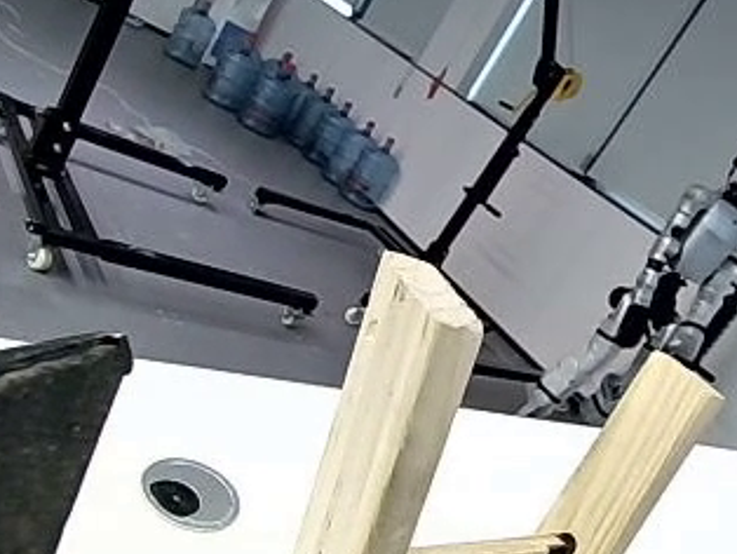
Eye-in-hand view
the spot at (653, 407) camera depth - 0.249 m
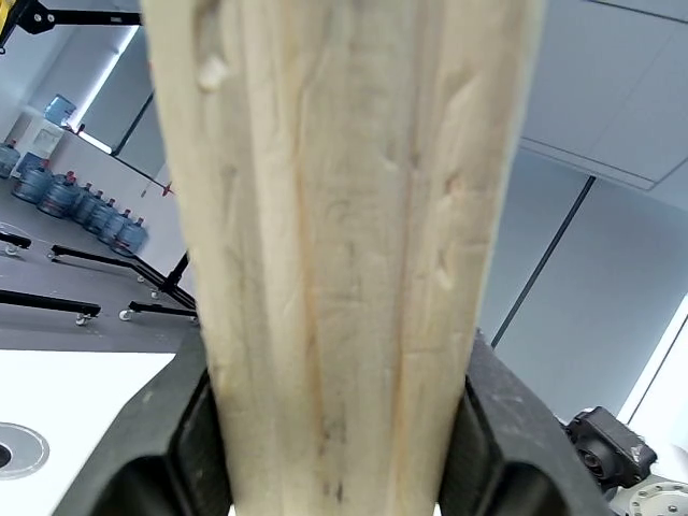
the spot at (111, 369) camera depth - 0.402 m
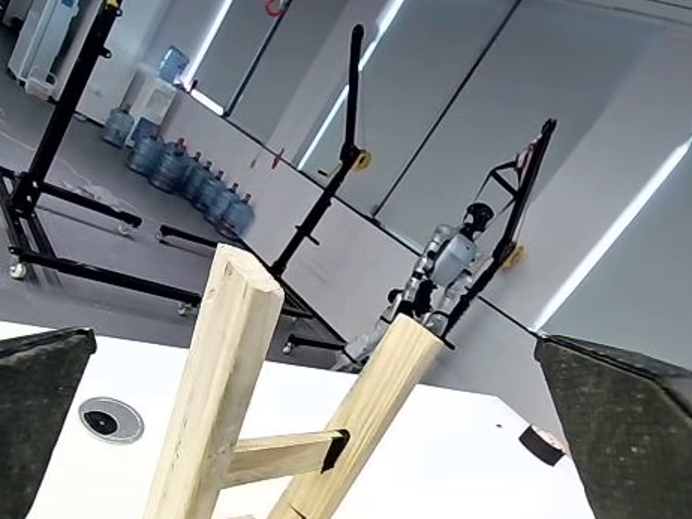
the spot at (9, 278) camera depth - 1.722 m
